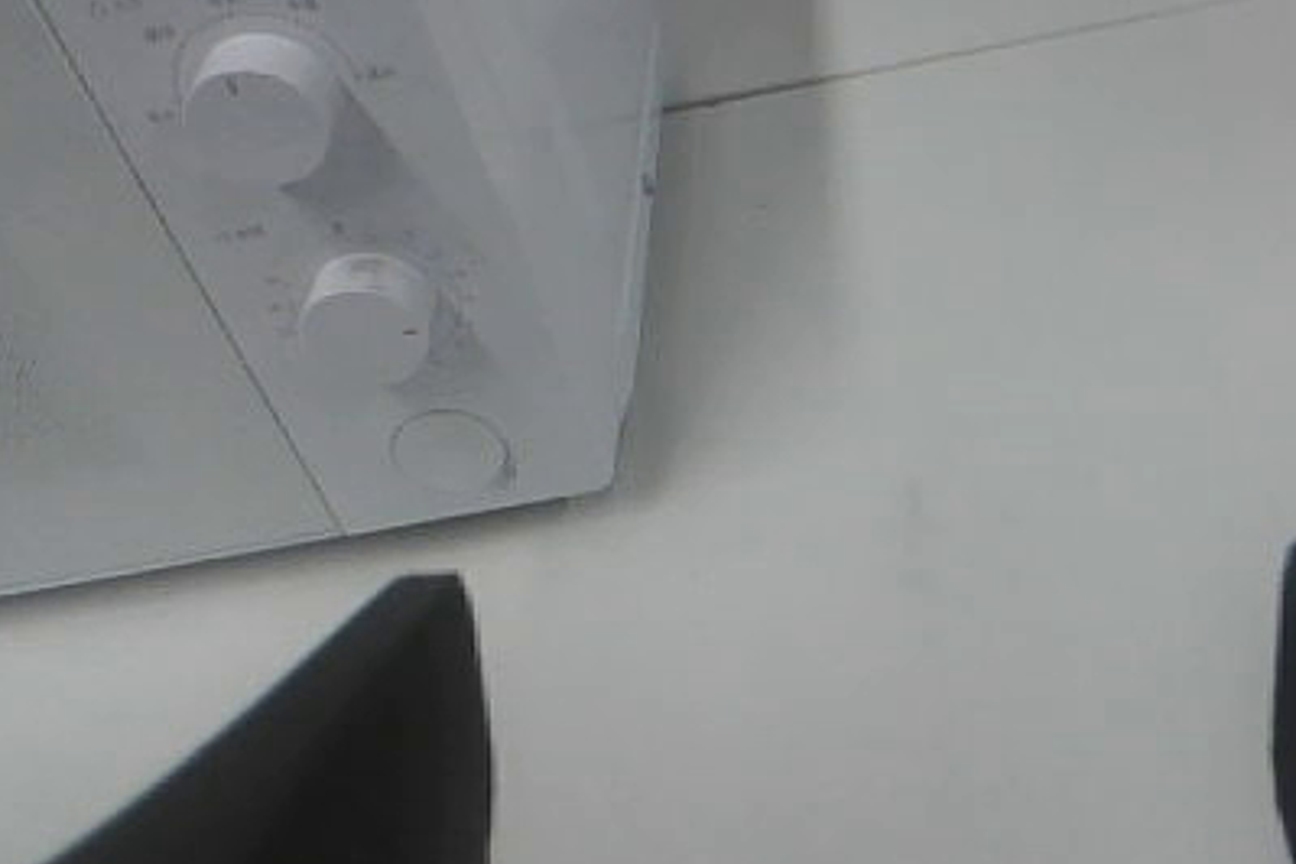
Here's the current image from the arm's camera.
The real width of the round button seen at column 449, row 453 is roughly 33 millimeters.
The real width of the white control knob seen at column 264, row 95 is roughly 35 millimeters.
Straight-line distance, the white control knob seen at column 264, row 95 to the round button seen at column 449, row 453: 133 millimeters.
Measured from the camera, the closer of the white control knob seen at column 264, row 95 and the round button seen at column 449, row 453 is the white control knob.
